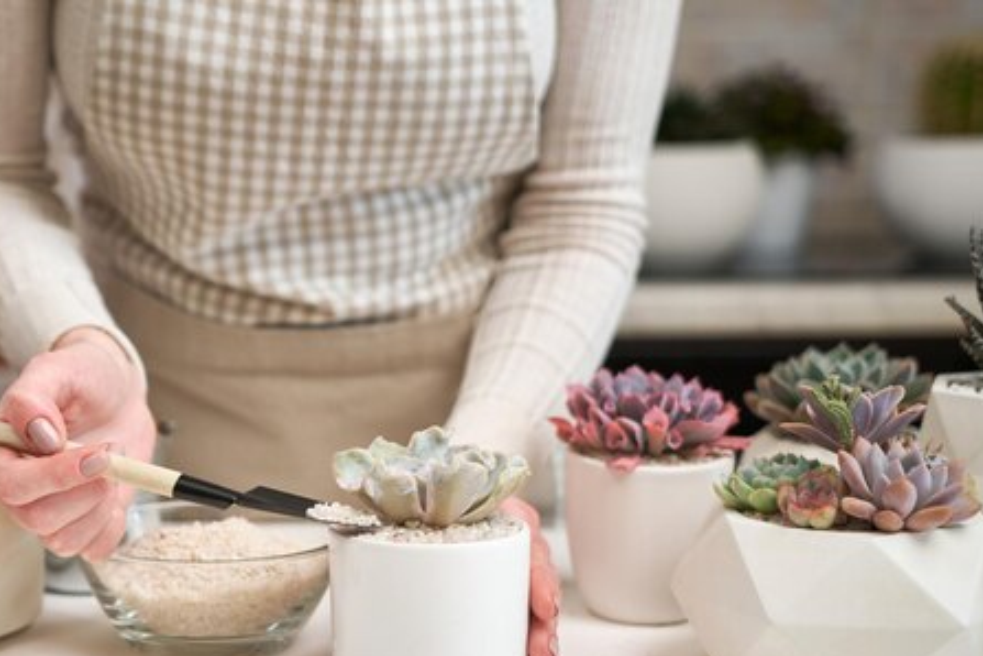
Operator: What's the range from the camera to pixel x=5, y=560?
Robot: 133.9 centimetres.
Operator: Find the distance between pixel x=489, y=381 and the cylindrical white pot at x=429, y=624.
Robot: 31.5 centimetres.
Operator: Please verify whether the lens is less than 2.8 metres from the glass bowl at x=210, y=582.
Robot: Yes.
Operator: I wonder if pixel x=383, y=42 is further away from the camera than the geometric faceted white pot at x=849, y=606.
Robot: Yes.
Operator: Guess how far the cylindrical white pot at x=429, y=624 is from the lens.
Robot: 122.7 centimetres.
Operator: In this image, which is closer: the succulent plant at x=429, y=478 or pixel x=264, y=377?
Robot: The succulent plant at x=429, y=478.
